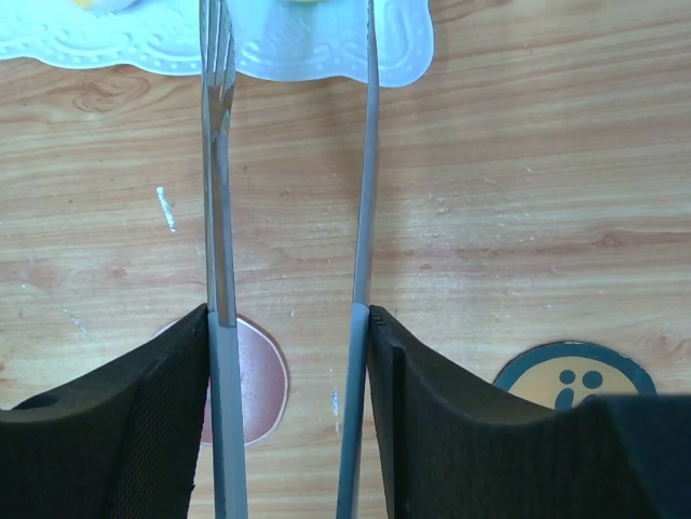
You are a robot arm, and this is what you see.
What's the distance to the point at [328, 469] from the camera position in centimetres? -> Approx. 26.5 cm.
camera to the point at [329, 124] distance pls
Report lengths in centimetres. -> Approx. 24.1 cm.
How far is the point at [194, 57] away from the point at [149, 218] in centimetres? -> Approx. 9.0 cm.
20 cm — is the point at [444, 187] closer than that to the camera? -> No.
Looking at this photo, what's the depth of the point at [149, 218] in centimetres? -> Approx. 25.4 cm.
Need depth of the point at [653, 338] from the camera. Report lengths in centimetres. -> Approx. 24.3 cm.
Along the viewing direction, how far away is the point at [194, 57] in centimetres? -> Approx. 22.3 cm.
